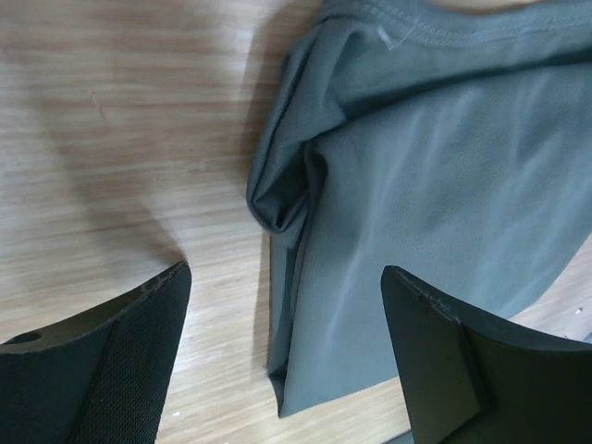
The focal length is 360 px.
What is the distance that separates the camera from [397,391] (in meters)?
0.366

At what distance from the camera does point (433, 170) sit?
6.18 inches

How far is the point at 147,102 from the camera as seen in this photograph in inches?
4.18

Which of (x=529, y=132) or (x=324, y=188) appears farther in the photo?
(x=529, y=132)

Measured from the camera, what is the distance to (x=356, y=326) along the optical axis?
0.625ft

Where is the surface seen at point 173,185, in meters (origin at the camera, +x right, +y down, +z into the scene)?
(-0.043, -0.013, 0.126)

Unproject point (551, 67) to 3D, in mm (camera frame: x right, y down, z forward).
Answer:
(114, -69, 160)

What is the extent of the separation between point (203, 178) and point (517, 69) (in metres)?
0.142

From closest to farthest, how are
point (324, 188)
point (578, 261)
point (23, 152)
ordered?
point (23, 152), point (324, 188), point (578, 261)

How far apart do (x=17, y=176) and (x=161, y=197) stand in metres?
0.041

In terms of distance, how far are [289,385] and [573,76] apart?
0.204m

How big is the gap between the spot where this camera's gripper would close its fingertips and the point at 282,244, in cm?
1.1

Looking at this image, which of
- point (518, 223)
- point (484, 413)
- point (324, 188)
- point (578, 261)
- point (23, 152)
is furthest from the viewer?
point (578, 261)

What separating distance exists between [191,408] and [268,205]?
0.497ft

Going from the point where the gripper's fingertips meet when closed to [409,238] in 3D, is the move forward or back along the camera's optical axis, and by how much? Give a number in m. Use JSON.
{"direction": "forward", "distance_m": 0.022}

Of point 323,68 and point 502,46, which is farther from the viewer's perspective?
point 502,46

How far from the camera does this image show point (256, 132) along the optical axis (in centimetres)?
12.8

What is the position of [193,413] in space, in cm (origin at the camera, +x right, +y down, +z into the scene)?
(-6.3, 11.7, 22.2)

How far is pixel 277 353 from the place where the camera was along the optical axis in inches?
8.12

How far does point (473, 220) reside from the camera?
7.18 inches

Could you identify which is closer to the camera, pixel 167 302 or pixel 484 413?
pixel 484 413

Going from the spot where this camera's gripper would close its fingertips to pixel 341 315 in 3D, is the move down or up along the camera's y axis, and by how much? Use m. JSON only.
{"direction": "down", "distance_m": 0.027}

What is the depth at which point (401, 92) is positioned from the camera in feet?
0.456

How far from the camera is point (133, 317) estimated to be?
90mm

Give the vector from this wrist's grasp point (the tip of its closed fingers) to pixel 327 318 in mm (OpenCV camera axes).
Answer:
(18, 27, 25)

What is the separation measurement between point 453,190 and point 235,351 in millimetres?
142

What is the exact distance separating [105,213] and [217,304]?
0.234 ft
